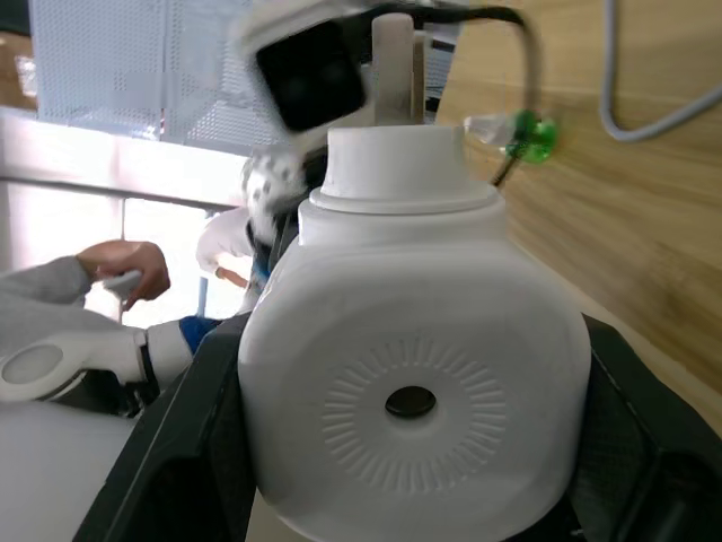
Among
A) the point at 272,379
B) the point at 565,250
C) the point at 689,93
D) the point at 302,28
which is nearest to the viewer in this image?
the point at 272,379

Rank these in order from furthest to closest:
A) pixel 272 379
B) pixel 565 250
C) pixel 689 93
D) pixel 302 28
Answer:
pixel 565 250 > pixel 689 93 > pixel 302 28 > pixel 272 379

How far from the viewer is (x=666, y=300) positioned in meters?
0.245

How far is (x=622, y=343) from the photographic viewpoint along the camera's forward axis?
0.073 metres

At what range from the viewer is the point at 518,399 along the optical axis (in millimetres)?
70

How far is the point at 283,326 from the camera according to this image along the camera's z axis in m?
0.065

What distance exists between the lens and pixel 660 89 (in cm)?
25.9

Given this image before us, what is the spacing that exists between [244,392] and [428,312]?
0.032 metres

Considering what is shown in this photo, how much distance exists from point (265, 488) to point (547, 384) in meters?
0.051

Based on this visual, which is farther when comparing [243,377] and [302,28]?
[302,28]

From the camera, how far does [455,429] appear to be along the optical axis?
0.073 m

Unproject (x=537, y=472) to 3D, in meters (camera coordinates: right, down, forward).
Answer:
(0.030, 0.034, 0.074)

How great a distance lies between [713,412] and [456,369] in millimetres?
222

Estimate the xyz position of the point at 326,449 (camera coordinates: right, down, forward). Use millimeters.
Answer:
(-6, 30, 73)

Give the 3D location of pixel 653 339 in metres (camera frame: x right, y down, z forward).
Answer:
(0.169, 0.039, 0.250)

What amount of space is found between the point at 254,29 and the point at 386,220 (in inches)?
5.59

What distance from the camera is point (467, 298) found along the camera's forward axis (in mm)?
64

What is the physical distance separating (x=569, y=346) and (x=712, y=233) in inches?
8.59

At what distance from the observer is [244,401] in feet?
0.233

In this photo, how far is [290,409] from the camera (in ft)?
0.229

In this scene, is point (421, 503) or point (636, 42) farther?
point (636, 42)

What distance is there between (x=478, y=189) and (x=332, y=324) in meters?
0.032

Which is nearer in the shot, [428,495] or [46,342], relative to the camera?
[428,495]
